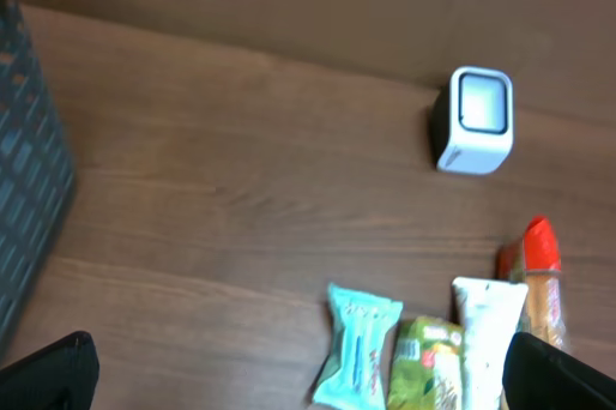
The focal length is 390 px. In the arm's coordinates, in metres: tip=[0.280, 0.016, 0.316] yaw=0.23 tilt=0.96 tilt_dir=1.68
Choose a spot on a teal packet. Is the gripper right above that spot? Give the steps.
Teal packet: pixel (366, 313)
Where the gripper would land: (236, 405)
Offset right in the image ≈ 0.127 m
Offset up in the image ≈ 0.088 m
Image right, in the arm's axes = (cos(yaw), sin(yaw)) = (cos(0.23), sin(0.23)) = (0.974, 0.228)
Image up, in the arm's axes = (-sin(yaw), cos(yaw)) = (-0.228, 0.974)
Move = offset right * image right + offset up * image up = 0.127 * (0.974, 0.228) + 0.088 * (-0.228, 0.974) = (0.104, 0.115) m
Target = tip + move = (0.280, 0.016) + (0.104, 0.115) = (0.384, 0.131) m
Length of the move = sqrt(0.104^2 + 0.115^2) = 0.155 m
Lined up (within 0.02 m)? 0.155 >= 0.02, so no
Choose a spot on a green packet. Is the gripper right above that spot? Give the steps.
Green packet: pixel (427, 381)
Where the gripper would land: (236, 405)
Offset right in the image ≈ 0.187 m
Offset up in the image ≈ 0.023 m
Image right, in the arm's axes = (cos(yaw), sin(yaw)) = (cos(0.23), sin(0.23)) = (0.974, 0.228)
Image up, in the arm's axes = (-sin(yaw), cos(yaw)) = (-0.228, 0.974)
Move = offset right * image right + offset up * image up = 0.187 * (0.974, 0.228) + 0.023 * (-0.228, 0.974) = (0.177, 0.065) m
Target = tip + move = (0.280, 0.016) + (0.177, 0.065) = (0.457, 0.081) m
Length of the move = sqrt(0.177^2 + 0.065^2) = 0.189 m
Lined up (within 0.02 m)? 0.189 >= 0.02, so no
